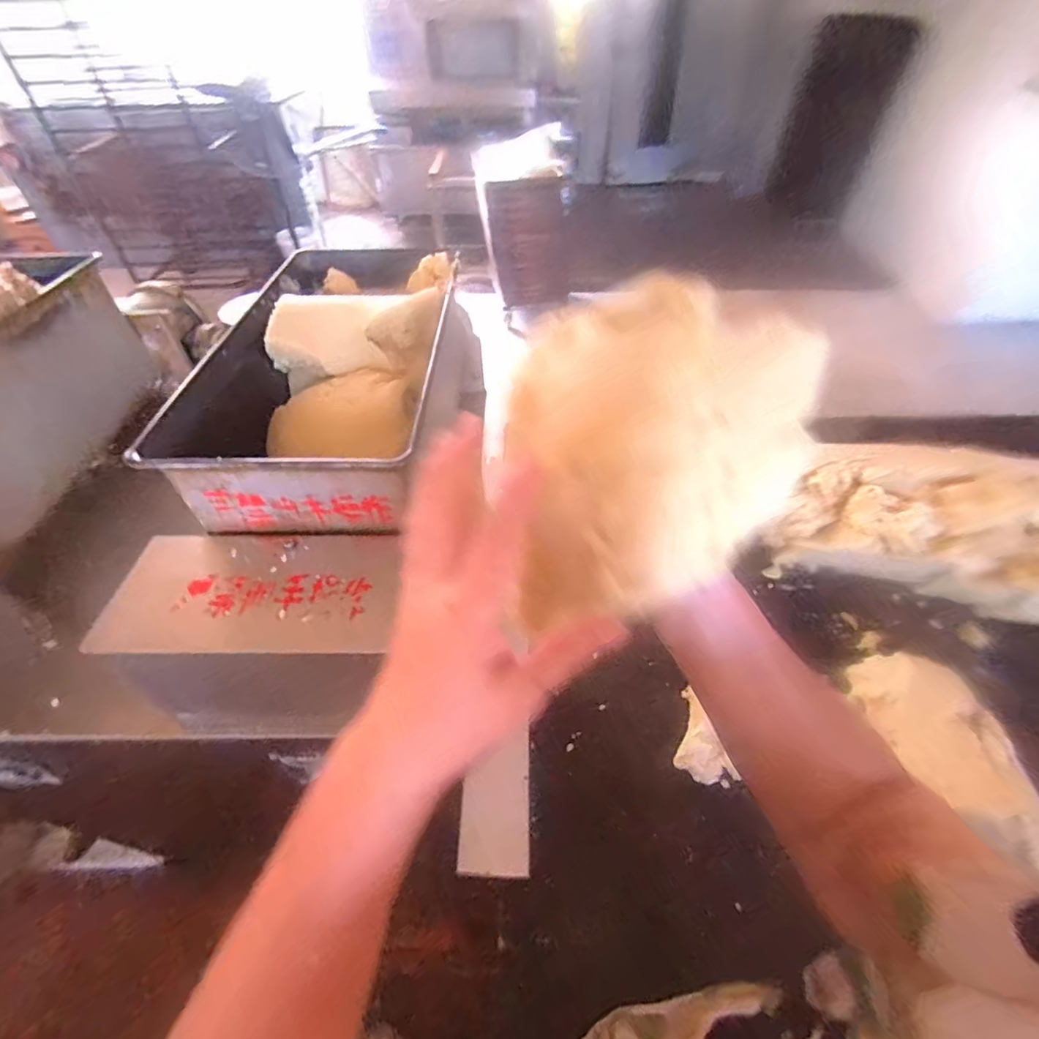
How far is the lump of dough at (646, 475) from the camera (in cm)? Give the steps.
Opposite edges: (657, 272), (655, 609)
Real size ≈ 19.6 cm
Size in the image = √((657 - 655)² + (609 - 272)²) = 337 px
Focal length ≈ 490 px
Depth = focal length · real size / size in the image = 490 · 19.6 / 337 = 28.5 cm
